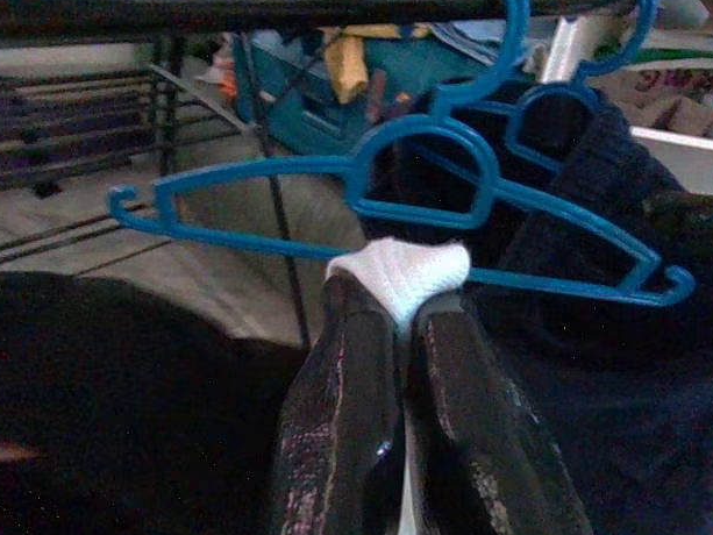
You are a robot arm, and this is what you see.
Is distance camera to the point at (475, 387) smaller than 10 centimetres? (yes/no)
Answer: yes
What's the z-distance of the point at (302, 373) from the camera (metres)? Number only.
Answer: 0.069
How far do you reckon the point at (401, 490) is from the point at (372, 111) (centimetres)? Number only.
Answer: 71.0
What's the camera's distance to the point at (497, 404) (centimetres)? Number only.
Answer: 6.1
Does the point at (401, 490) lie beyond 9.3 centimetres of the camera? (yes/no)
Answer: no
